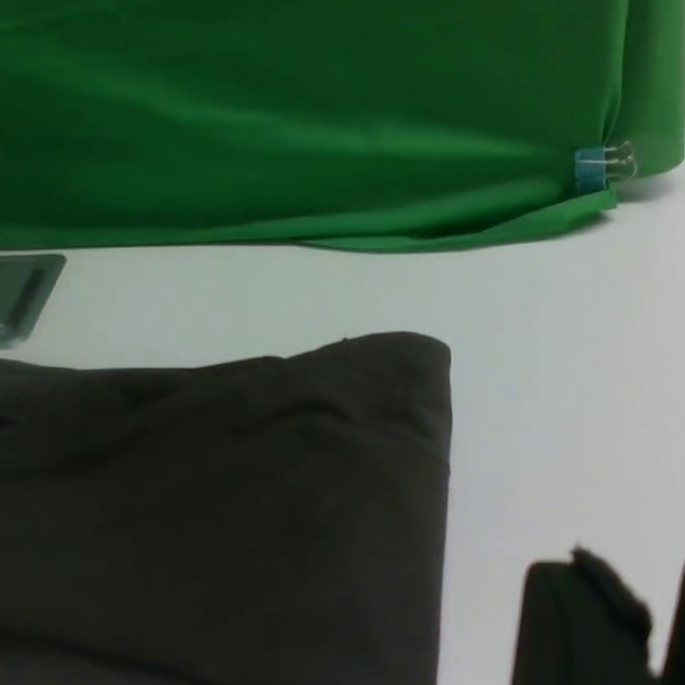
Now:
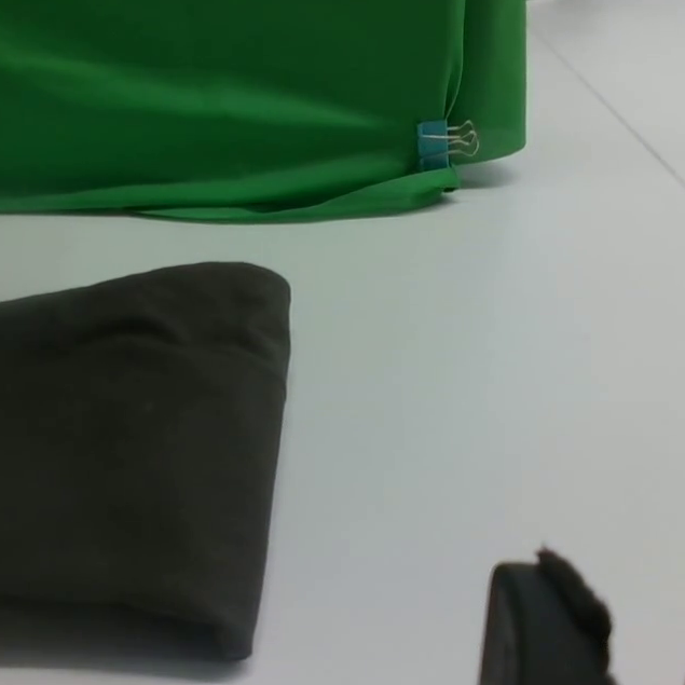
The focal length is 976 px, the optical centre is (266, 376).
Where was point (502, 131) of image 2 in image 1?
[660, 146]
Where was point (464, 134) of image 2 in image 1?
[622, 158]
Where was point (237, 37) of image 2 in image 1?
[396, 79]
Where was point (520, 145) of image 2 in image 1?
[679, 160]
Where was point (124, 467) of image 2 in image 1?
[315, 564]
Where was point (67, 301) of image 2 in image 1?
[253, 378]
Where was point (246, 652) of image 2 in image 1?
out of view
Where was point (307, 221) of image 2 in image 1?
[464, 251]
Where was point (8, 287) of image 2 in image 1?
[193, 336]
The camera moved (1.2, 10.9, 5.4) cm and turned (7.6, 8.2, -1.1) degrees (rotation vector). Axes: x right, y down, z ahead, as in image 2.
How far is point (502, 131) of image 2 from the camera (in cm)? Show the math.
In image 1: (660, 146)
Lens distortion: small
With the camera's turn undone = (660, 146) rotated by (-7.6, -8.2, 1.1) degrees = (502, 292)
Parallax in y = 292 − 131 = 161 px
Pixels from centre = 292 − 376 = -84 px
Depth = (focal length × move down − pixels from centre × move ahead) / parallax = (976 × 10.9 − (-84) × 5.4) / 161 = (10638.4 − (-453.6)) / 161 = 11092 / 161 = 68.9 cm
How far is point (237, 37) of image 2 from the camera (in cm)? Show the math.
In image 1: (396, 79)
Lens distortion: small
With the camera's turn undone = (396, 79) rotated by (-7.6, -8.2, 1.1) degrees = (258, 219)
Parallax in y = 219 − 37 = 182 px
Pixels from centre = 219 − 376 = -157 px
Depth = (focal length × move down − pixels from centre × move ahead) / parallax = (976 × 10.9 − (-157) × 5.4) / 182 = (10638.4 − (-847.8)) / 182 = 11486.2 / 182 = 63.1 cm
